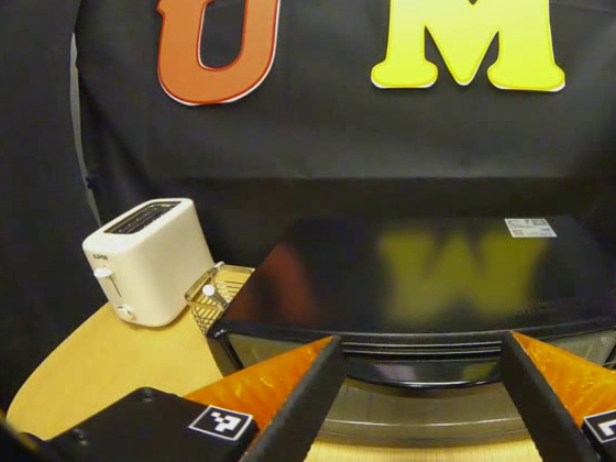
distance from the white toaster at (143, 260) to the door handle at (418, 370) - 404 millimetres
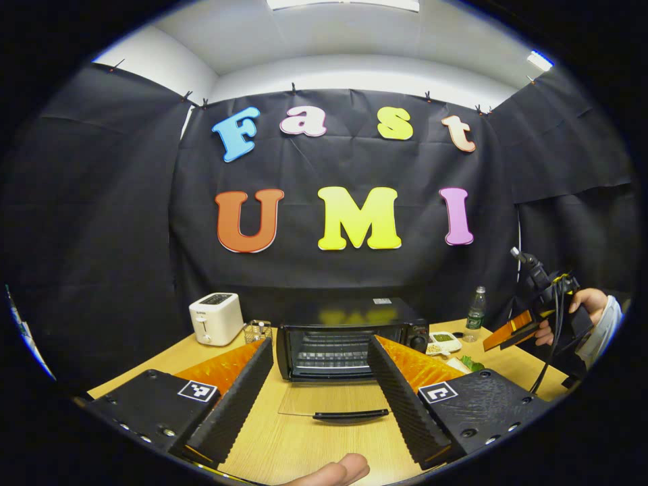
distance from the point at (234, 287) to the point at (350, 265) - 475 millimetres
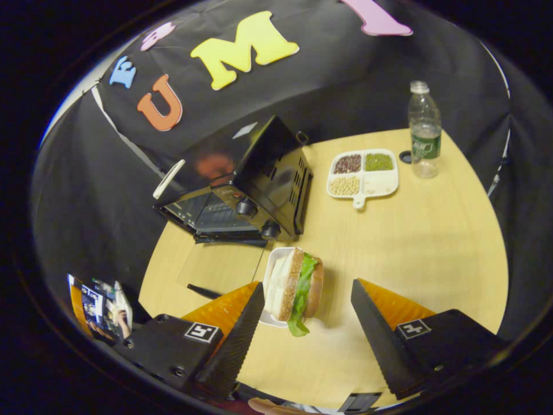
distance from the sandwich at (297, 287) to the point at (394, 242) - 186 millimetres
